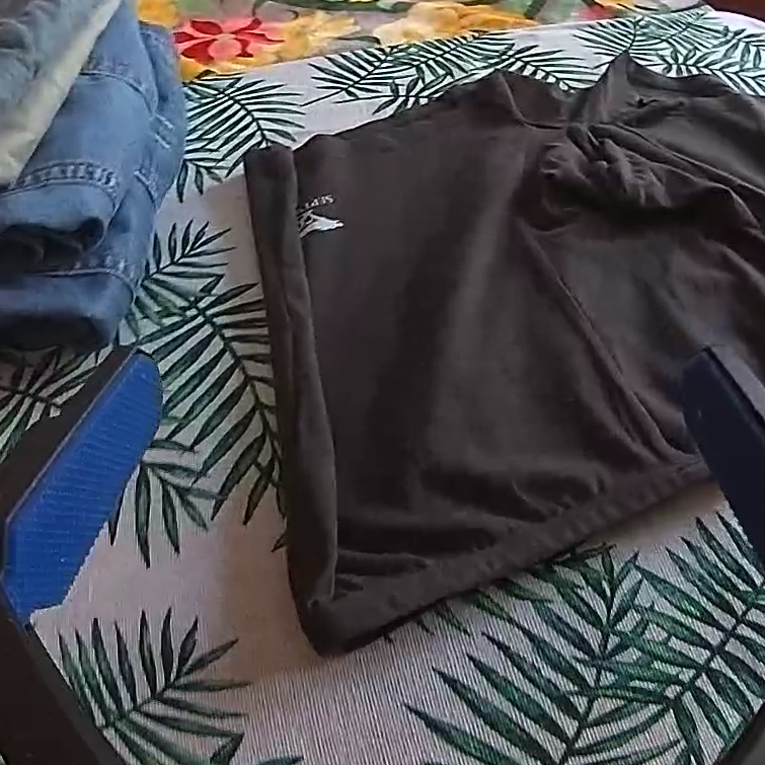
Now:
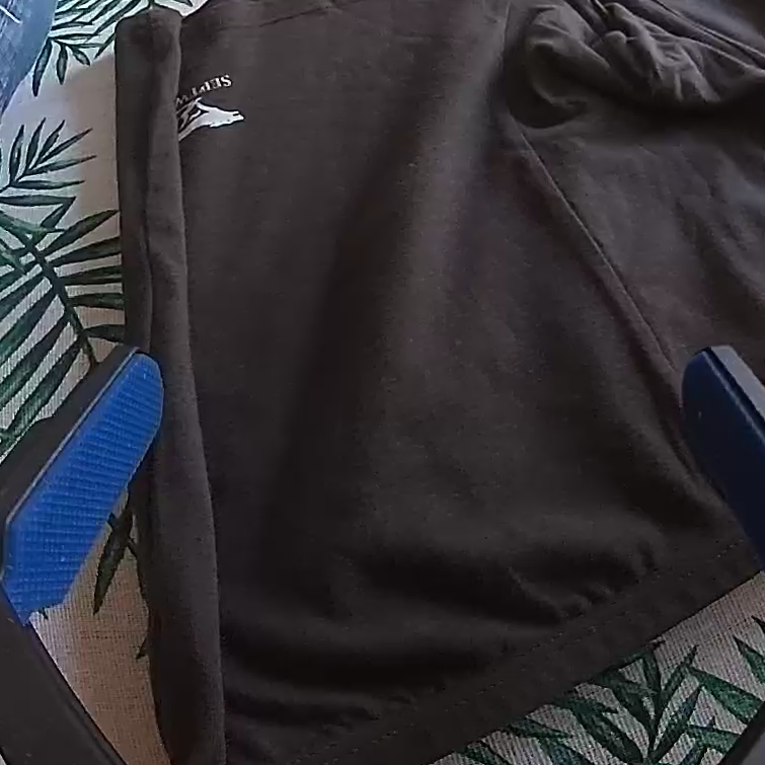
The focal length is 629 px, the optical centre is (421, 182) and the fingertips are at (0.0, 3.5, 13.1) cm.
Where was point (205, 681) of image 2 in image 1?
[326, 542]
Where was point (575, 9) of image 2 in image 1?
[575, 144]
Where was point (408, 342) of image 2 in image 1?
[451, 357]
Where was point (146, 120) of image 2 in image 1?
[277, 221]
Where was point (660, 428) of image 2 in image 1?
[610, 407]
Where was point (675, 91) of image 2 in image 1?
[640, 201]
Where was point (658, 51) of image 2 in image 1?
[630, 174]
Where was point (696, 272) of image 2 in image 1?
[644, 318]
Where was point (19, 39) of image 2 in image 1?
[168, 159]
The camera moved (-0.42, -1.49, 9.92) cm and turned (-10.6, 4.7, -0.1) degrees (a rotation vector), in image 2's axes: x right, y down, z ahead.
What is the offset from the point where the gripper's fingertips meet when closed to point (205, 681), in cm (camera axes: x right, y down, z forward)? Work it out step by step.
In image 1: (326, 542)
Lens distortion: too large to triangulate
Depth ≈ 8.6 cm
Right of the camera ≈ -4.1 cm
Down from the camera ≈ 9.5 cm
From the fingertips = (right, down, depth) - fingertips = (-4.1, 9.5, 8.6) - (0.0, 3.5, 13.1) = (-4.1, 6.0, -4.5) cm
Between the fingers? no
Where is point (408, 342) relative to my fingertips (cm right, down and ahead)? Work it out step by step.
In image 1: (451, 357)
Lens distortion: small
With the camera's turn undone = (451, 357) rotated by (10.6, -4.7, 0.1) degrees = (399, 236)
Disparity in y = 236 - 342 = -106 px
Pixels from centre = 236 - 182 = 54 px
Depth = (focal length * move down - pixels from centre * move ahead) / disparity = (629 * (-1.49) - 54 * 9.92) / (-106) = (-937.21 - 535.68) / (-106) = -1472.89 / (-106) = 13.9 cm
Right of the camera = (x - centre x) * depth / focal length = (408 - 421) * 13.9 / 629 = -0.3 cm
Down from the camera = (y - centre y) * depth / focal length = (342 - 182) * 13.9 / 629 = 3.5 cm
From the fingertips = (right, down, depth) - fingertips = (-0.3, 3.5, 13.9) - (0.0, 3.5, 13.1) = (-0.3, 0.0, 0.8) cm
Between the fingers? maybe
